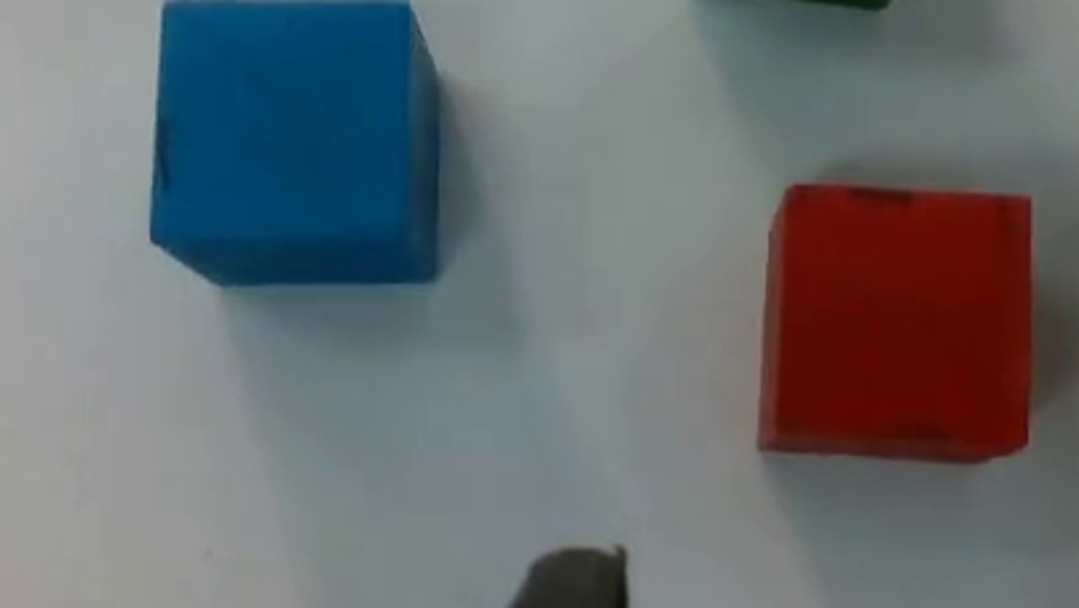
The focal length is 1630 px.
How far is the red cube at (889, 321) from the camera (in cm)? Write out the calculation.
Actual size ~ 5.1 cm
Edges: (768, 315), (1032, 330)
Size in pixels = sqrt((1032 - 768)**2 + (330 - 315)**2) = 264 px
Distance from the camera = focal length * actual size / size in pixels = 1630 * 5.1 / 264 = 31.5 cm
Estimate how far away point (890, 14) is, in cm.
37.9
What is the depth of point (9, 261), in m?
0.358
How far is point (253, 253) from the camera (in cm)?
32.3
